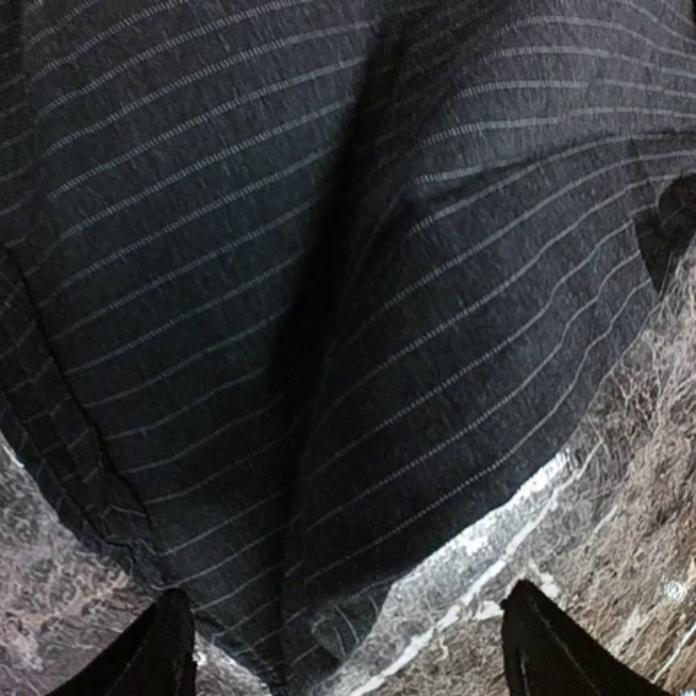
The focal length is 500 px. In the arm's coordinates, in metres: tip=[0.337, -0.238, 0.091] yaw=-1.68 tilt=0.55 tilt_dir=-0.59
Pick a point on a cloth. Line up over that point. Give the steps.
Cloth: at (284, 274)
Where the gripper would land: (304, 545)
Gap right in the picture ~ -0.003 m
Gap up in the picture ~ 0.081 m
Picture right, in the arm's axes = (cos(yaw), sin(yaw)) = (cos(-1.68), sin(-1.68)) = (-0.109, -0.994)
Picture up, in the arm's axes = (-sin(yaw), cos(yaw)) = (0.994, -0.109)
Move = gap right * picture right + gap up * picture up = -0.003 * (-0.109, -0.994) + 0.081 * (0.994, -0.109) = (0.081, -0.006) m
Goal = tip + move = (0.337, -0.238) + (0.081, -0.006) = (0.418, -0.244) m
Distance to move = sqrt(0.081**2 + (-0.006)**2) = 0.081 m
Lined up to begin with (within 0.02 m)? 0.081 >= 0.02, so no
